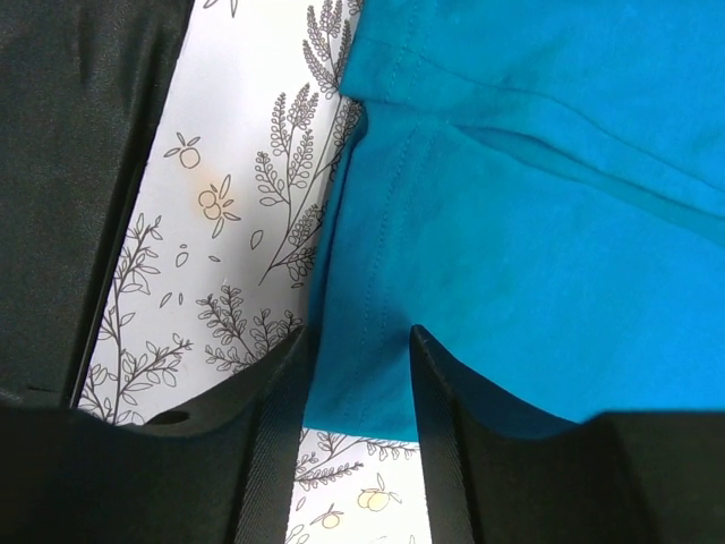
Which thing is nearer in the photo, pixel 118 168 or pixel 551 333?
pixel 118 168

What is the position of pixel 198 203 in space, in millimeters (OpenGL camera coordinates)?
(-50, 22, -134)

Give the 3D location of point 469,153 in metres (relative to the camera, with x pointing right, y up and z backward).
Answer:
(0.035, 0.040, -0.145)

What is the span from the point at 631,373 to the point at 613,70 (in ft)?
0.396

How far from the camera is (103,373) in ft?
0.462

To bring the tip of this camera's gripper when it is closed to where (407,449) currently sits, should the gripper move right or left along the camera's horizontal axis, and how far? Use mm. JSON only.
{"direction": "right", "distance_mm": 19}

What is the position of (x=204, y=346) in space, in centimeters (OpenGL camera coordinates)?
(-5.2, -2.3, -14.6)

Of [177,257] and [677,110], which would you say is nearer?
[177,257]

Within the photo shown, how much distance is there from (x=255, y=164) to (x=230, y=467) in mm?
96

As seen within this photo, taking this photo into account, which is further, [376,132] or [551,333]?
[551,333]

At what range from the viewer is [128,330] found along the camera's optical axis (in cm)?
13.9

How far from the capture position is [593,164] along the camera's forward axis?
15.7cm

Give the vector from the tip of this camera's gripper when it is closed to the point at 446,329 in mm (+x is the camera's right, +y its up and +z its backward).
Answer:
(32, 0, -11)

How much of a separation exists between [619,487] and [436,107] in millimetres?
126

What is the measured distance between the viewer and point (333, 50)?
132mm

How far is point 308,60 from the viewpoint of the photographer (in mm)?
131

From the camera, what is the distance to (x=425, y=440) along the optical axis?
0.108 meters

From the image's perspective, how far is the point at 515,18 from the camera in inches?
5.43

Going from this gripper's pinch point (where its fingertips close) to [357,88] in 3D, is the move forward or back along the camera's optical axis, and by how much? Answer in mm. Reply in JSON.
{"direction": "back", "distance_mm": 18}

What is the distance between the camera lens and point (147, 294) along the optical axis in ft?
0.451

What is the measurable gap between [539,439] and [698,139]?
0.583 ft

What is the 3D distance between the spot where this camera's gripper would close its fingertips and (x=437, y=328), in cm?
3.0

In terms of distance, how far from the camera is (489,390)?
0.091 m

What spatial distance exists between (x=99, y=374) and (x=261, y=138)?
0.090m

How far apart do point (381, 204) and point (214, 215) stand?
52 mm
